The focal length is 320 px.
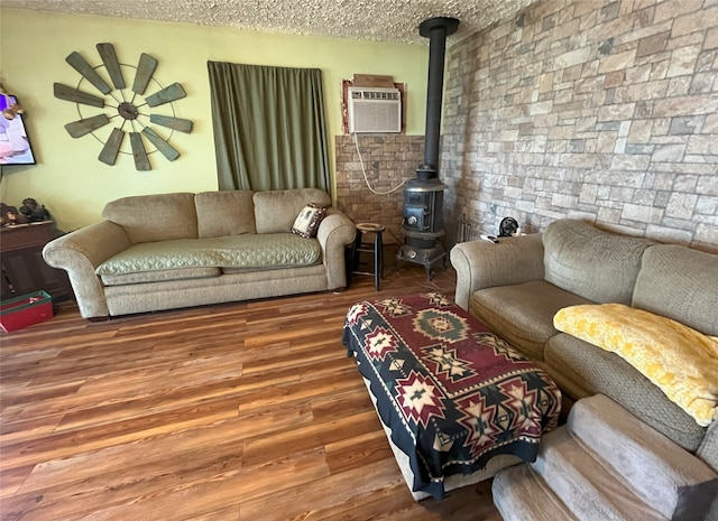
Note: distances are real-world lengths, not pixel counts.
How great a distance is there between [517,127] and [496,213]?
77 centimetres

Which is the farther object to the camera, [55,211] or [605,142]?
[55,211]

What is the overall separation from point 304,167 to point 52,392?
266 centimetres

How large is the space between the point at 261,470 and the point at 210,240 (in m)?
2.12

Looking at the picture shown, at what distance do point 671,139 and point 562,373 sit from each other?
1.42 m

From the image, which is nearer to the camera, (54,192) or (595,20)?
(595,20)

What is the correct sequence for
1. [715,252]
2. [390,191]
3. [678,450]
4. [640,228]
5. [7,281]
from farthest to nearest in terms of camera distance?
1. [390,191]
2. [7,281]
3. [640,228]
4. [715,252]
5. [678,450]

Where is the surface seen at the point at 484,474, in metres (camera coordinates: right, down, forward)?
(0.47, 0.81, 1.21)

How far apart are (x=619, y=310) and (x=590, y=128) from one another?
4.41 feet

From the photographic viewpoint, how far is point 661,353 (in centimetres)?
117

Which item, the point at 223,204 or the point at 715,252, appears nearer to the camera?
the point at 715,252

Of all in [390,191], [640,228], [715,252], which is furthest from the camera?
[390,191]

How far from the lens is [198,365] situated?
1989mm

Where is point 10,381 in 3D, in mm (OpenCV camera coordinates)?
(-2053, 714, 1881)

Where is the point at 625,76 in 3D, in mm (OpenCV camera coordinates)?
(1583, -1093, 1896)

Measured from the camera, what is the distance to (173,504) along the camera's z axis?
3.99 ft

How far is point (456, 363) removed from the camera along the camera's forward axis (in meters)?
1.31

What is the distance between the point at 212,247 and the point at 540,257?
8.26 feet

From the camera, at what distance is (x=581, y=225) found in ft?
6.72

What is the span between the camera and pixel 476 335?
59.2 inches

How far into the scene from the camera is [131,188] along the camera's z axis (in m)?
3.12

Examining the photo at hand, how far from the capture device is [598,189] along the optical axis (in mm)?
2117

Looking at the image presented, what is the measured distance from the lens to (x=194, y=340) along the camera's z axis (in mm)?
2262
